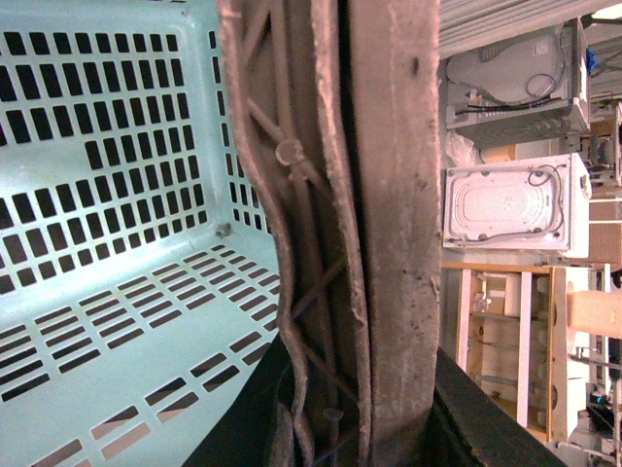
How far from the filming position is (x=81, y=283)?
0.314 metres

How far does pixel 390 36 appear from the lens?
0.064m

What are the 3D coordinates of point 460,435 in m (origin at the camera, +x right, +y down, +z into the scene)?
(0.024, 0.032, 0.063)

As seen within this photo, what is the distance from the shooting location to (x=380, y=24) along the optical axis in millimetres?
63

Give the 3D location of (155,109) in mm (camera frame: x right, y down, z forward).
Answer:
(-128, -106, 317)

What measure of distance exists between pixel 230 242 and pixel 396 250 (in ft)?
1.057

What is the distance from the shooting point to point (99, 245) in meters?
0.317

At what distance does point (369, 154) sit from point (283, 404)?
0.047m

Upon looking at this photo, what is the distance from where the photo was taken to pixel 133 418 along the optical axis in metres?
0.223

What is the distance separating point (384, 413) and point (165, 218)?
321 mm

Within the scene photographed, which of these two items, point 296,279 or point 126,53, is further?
point 126,53

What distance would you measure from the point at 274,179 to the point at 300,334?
1.20 inches

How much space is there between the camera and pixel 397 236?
0.070m

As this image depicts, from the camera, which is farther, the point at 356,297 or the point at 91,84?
the point at 91,84

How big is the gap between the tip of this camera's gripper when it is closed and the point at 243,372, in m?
0.170

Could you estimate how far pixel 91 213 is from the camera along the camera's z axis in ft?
1.004

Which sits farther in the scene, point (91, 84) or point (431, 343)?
point (91, 84)

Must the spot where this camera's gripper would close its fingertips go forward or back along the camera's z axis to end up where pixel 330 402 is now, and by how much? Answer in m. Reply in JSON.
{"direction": "back", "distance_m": 0.027}

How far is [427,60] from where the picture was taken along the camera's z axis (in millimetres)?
65

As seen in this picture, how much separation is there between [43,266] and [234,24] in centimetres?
30.1

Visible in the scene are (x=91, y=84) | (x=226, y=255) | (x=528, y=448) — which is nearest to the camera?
(x=528, y=448)

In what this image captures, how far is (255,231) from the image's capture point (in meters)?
0.371

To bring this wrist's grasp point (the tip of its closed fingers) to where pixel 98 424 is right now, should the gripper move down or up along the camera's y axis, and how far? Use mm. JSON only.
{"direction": "down", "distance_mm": 85}

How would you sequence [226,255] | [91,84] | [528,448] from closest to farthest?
[528,448], [91,84], [226,255]

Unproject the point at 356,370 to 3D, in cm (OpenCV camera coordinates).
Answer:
(0.8, 2.5, 7.2)

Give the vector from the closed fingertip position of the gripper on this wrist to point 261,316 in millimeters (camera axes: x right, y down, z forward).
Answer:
(-46, 38, 192)
